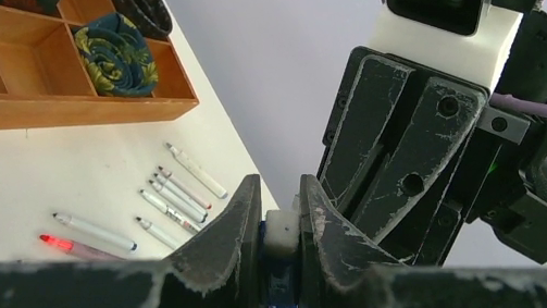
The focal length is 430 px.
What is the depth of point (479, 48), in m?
0.179
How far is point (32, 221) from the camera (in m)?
0.331
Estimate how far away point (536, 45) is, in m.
0.222
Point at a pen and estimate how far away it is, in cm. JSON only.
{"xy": [69, 221], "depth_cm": 35.3}
